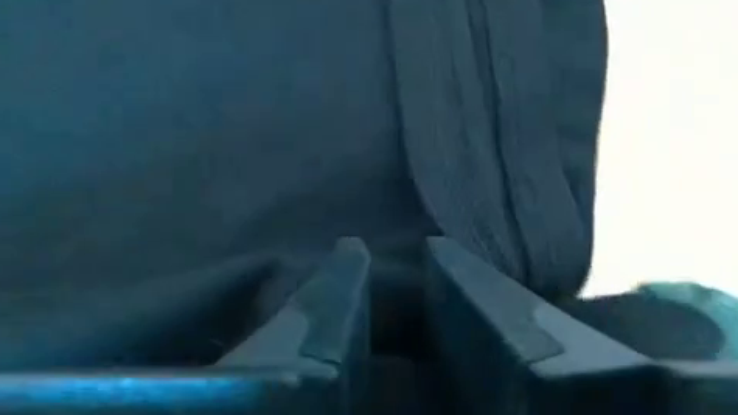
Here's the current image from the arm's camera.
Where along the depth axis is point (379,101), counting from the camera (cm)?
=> Roughly 15 centimeters.
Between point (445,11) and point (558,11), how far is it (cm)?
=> Roughly 4 centimeters.
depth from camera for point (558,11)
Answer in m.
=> Roughly 0.16 meters.
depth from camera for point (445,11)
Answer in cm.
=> Roughly 16 centimeters.
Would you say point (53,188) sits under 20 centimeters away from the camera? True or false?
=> True.
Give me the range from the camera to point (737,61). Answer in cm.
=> Roughly 18 centimeters.
